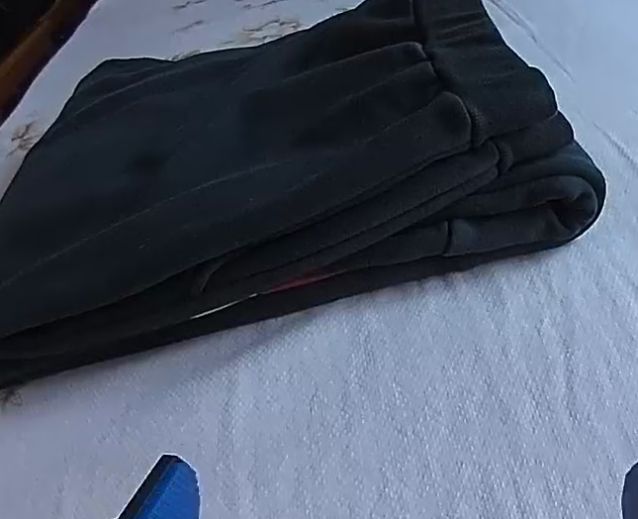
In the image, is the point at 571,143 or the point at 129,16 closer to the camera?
the point at 571,143

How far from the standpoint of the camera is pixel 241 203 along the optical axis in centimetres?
22.1

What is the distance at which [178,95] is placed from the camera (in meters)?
0.33

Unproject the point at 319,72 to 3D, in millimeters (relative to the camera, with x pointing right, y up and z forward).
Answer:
(-2, 87, 278)

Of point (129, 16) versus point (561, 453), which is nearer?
point (561, 453)

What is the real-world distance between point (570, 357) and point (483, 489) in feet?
0.19

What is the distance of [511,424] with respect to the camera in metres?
0.18

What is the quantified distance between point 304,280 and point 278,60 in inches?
5.58

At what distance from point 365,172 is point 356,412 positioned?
0.272 feet

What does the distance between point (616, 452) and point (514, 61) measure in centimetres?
15.6

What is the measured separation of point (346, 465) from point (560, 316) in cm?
9.5

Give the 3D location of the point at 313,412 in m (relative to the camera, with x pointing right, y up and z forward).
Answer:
(-0.003, -0.051, 0.203)

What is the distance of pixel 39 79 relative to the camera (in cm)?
61.3

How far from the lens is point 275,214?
0.706 ft

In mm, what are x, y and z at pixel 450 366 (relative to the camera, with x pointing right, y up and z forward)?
(45, -37, 205)

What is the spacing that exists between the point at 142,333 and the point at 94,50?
521 mm

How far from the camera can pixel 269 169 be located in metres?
0.23

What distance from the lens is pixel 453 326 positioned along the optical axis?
0.717 feet

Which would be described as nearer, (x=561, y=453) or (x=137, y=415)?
(x=561, y=453)

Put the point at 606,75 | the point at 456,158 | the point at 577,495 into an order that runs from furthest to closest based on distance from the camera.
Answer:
the point at 606,75 > the point at 456,158 > the point at 577,495

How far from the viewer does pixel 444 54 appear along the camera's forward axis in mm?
249

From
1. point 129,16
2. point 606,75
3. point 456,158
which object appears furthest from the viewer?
point 129,16

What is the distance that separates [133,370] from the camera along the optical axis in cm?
23.7
